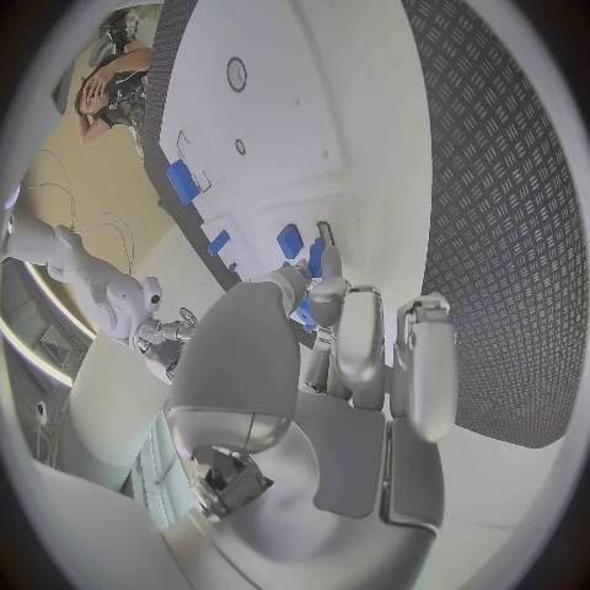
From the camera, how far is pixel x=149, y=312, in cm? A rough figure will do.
25
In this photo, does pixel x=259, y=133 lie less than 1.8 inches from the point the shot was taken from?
No.
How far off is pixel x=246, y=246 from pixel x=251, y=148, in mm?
136
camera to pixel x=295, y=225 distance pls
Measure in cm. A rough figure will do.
15
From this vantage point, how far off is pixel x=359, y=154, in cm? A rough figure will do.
8
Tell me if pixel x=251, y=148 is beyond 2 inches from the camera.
Yes.
